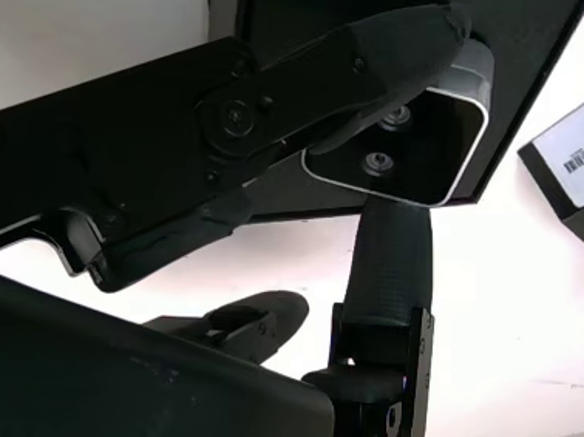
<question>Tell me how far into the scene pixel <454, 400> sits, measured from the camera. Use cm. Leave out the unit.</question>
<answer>47</answer>
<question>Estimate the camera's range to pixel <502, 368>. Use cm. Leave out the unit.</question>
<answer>44</answer>
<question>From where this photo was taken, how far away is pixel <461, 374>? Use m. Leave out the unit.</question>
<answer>0.43</answer>
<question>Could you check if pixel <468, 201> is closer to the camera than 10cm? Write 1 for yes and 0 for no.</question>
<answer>0</answer>
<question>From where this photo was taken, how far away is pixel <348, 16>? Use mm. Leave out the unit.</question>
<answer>134</answer>
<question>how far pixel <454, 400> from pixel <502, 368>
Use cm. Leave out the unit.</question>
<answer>6</answer>
